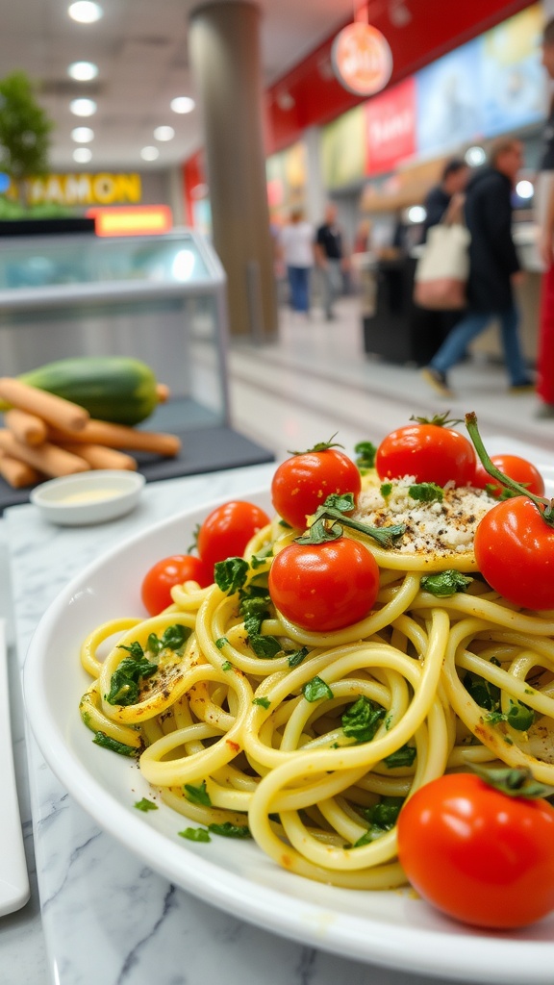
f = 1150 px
Which of these two is further from the camera: the breadstick at (121, 438), the small white bowl?
A) the small white bowl B) the breadstick
B
I want to know how far the spot at (530, 583) is from the camera.
A) 27 centimetres B) 99 centimetres C) 51 centimetres
C
By how much does the camera's distance to the spot at (63, 491) exceed its distance to the spot at (376, 717)?
A) 33 centimetres B) 21 centimetres
A
From the camera, how far is the spot at (157, 315)?
A) 133 centimetres B) 65 centimetres C) 272 centimetres
A
